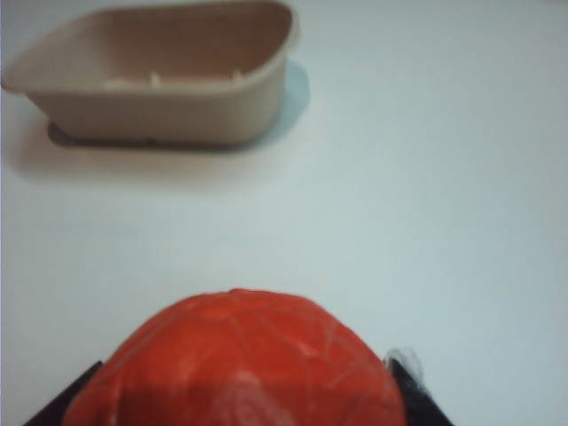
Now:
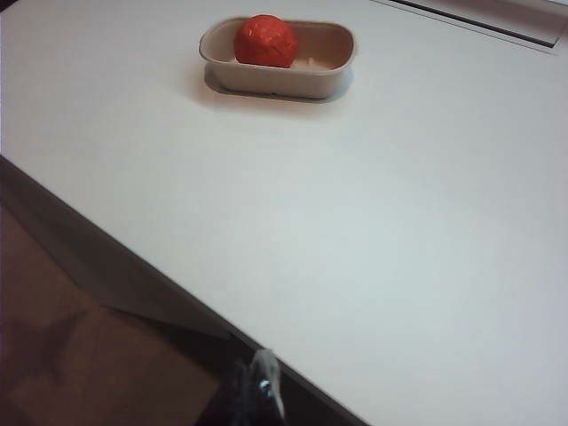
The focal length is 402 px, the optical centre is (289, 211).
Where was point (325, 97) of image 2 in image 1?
[247, 139]
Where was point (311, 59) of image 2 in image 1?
[236, 73]
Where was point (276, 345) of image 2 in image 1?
out of view
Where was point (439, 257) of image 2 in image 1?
out of view
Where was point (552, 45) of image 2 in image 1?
out of view
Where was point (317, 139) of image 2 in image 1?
[212, 236]
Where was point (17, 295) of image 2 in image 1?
out of view
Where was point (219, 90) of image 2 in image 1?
[63, 143]
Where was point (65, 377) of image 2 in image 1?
out of view
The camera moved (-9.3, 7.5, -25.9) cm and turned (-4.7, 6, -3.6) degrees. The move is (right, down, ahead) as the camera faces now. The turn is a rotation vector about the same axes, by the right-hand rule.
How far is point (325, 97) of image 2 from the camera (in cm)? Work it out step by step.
Match in image 1: (247, 139)
Lens distortion: small
Without the rotation = (247, 139) rotated by (4.7, -6, 3.6) degrees = (208, 99)
Shift in x = 208 - 325 = -117 px
Pixels from centre = 208 - 289 = -81 px
Depth = (focal length * move right - pixels from centre * move ahead) / shift = (402 * (-9.3) - (-81) * (-25.9)) / (-117) = (-3738.6 - 2097.9) / (-117) = -5836.5 / (-117) = 49.9 cm
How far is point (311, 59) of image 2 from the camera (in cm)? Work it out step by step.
Match in image 1: (236, 73)
Lens distortion: small
Without the rotation = (236, 73) rotated by (4.7, -6, 3.6) degrees = (200, 27)
Shift in x = 200 - 311 = -111 px
Pixels from centre = 200 - 289 = -89 px
Depth = (focal length * move right - pixels from centre * move ahead) / shift = (402 * (-9.3) - (-89) * (-25.9)) / (-111) = (-3738.6 - 2305.1) / (-111) = -6043.7 / (-111) = 54.4 cm
